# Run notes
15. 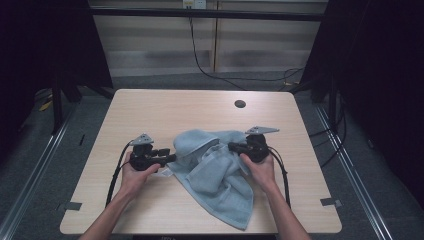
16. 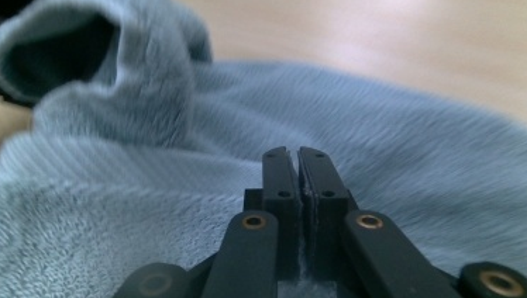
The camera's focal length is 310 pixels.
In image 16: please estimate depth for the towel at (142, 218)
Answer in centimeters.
12.9 cm.
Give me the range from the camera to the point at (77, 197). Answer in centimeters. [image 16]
12.3 cm.
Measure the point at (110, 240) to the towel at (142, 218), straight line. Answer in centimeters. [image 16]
1.5 cm.
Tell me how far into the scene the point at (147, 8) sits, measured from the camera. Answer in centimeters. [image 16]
12.8 cm.
